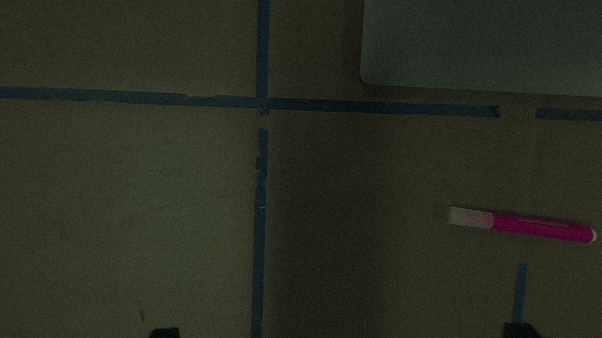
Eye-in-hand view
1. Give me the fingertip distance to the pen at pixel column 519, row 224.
35.5 cm
